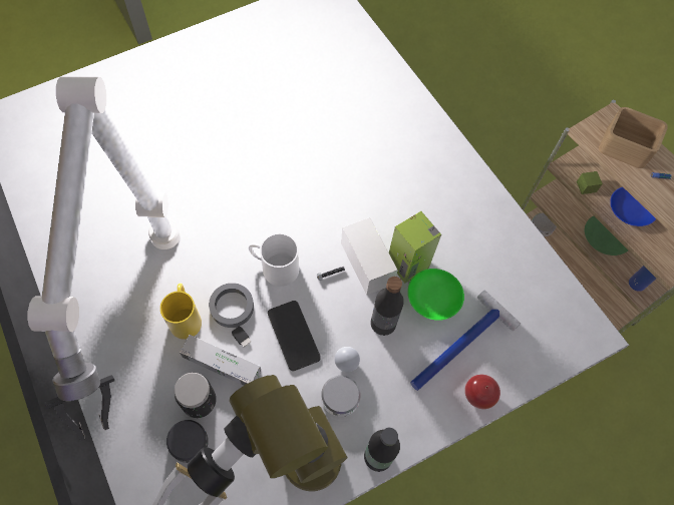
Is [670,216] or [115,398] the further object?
[670,216]

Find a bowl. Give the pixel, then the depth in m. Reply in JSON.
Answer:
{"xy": [435, 294], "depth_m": 1.544}

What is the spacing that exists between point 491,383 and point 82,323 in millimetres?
939

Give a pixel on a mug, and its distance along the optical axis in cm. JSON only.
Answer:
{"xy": [278, 256], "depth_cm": 157.5}

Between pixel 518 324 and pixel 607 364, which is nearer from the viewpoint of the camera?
pixel 518 324

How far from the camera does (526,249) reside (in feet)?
5.282

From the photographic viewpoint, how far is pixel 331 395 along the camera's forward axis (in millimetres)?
1393

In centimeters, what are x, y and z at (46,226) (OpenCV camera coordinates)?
(-74.0, -6.5, 159.3)

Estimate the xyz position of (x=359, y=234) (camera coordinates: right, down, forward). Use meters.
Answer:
(0.053, -0.041, 1.518)

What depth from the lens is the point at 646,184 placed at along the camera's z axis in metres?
1.844

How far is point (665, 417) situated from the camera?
230.2 cm

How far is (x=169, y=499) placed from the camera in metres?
1.316

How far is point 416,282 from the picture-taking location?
1.542 metres

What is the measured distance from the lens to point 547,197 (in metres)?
2.243

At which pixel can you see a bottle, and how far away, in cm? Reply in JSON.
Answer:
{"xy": [387, 308], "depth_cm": 136.2}

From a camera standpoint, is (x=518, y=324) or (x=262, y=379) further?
(x=518, y=324)

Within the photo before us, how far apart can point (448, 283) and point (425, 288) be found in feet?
0.181

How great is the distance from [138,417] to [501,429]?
53.19 inches

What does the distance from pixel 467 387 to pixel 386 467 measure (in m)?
0.246

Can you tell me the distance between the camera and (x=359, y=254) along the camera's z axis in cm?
149.6
